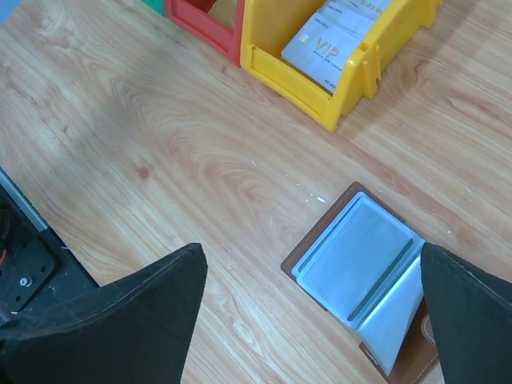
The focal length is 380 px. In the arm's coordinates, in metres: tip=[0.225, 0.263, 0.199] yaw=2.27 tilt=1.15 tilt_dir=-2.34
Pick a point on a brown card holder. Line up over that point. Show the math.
Brown card holder: pixel (416, 363)
Where the gripper would land: (354, 283)
Gap right in the image ≈ 0.045 m
Gap up in the image ≈ -0.056 m
Image right, in the arm's axes = (cos(yaw), sin(yaw)) = (cos(2.27), sin(2.27)) = (-0.644, 0.765)
Image up, in the arm's axes = (-sin(yaw), cos(yaw)) = (-0.765, -0.644)
Move = gap right × image right + gap up × image up = 0.045 × (-0.644, 0.765) + (-0.056) × (-0.765, -0.644) = (0.014, 0.070) m
Goal = tip + move = (0.225, 0.263) + (0.014, 0.070) = (0.239, 0.333) m
Distance to move = √(0.014² + 0.070²) = 0.071 m
Lined up already (within 0.02 m)? 0.071 ≥ 0.02, so no
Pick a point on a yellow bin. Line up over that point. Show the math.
Yellow bin: pixel (276, 17)
Where the gripper would land: (354, 283)
Gap right in the image ≈ -0.058 m
Gap up in the image ≈ 0.241 m
Image right, in the arm's axes = (cos(yaw), sin(yaw)) = (cos(2.27), sin(2.27)) = (-0.644, 0.765)
Image up, in the arm's axes = (-sin(yaw), cos(yaw)) = (-0.765, -0.644)
Move = gap right × image right + gap up × image up = -0.058 × (-0.644, 0.765) + 0.241 × (-0.765, -0.644) = (-0.147, -0.200) m
Goal = tip + move = (0.225, 0.263) + (-0.147, -0.200) = (0.078, 0.063) m
Distance to move = √((-0.147)² + (-0.200)²) = 0.248 m
Lined up already (within 0.02 m)? 0.248 ≥ 0.02, so no
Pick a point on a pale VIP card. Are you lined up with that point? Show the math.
Pale VIP card: pixel (317, 52)
Where the gripper would land: (354, 283)
Gap right in the image ≈ -0.026 m
Gap up in the image ≈ 0.218 m
Image right, in the arm's axes = (cos(yaw), sin(yaw)) = (cos(2.27), sin(2.27)) = (-0.644, 0.765)
Image up, in the arm's axes = (-sin(yaw), cos(yaw)) = (-0.765, -0.644)
Move = gap right × image right + gap up × image up = -0.026 × (-0.644, 0.765) + 0.218 × (-0.765, -0.644) = (-0.150, -0.160) m
Goal = tip + move = (0.225, 0.263) + (-0.150, -0.160) = (0.075, 0.103) m
Distance to move = √((-0.150)² + (-0.160)²) = 0.219 m
Lined up (within 0.02 m)? 0.219 ≥ 0.02, so no
